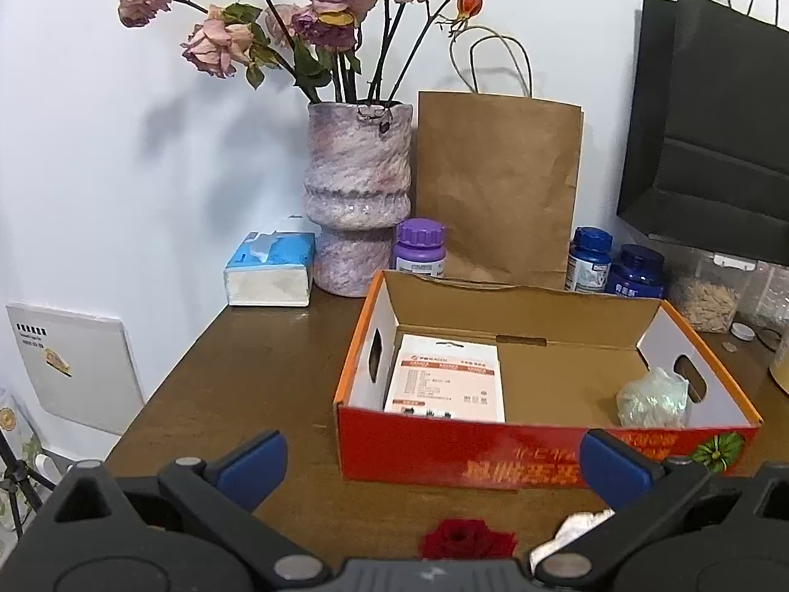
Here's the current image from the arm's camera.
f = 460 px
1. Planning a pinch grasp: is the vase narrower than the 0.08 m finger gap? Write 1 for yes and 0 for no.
0
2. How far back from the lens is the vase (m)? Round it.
~0.48 m.
